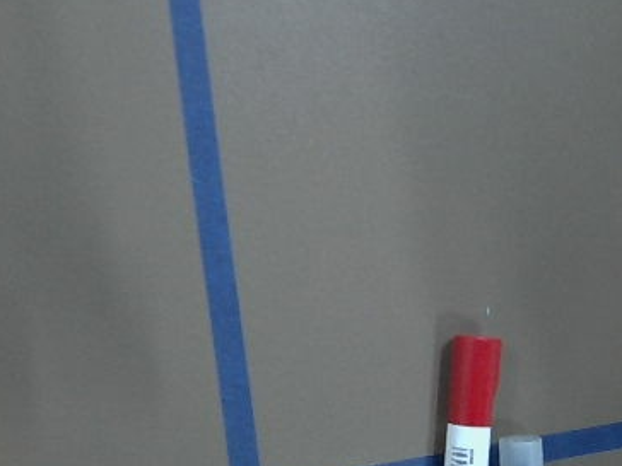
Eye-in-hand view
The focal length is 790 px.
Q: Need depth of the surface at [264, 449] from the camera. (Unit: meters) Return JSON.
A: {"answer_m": 0.258}
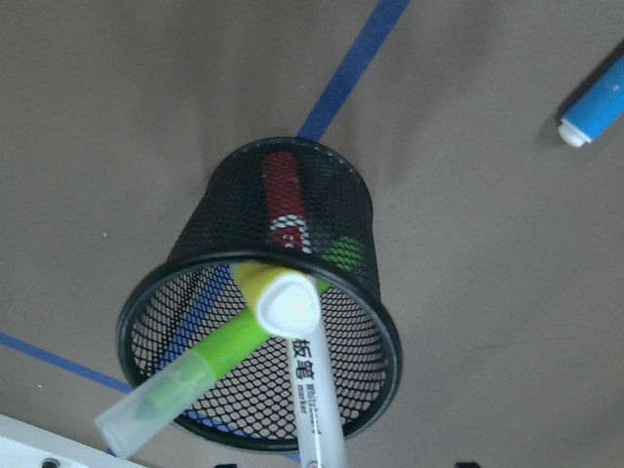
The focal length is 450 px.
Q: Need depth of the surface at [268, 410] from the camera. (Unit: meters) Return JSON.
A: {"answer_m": 0.177}
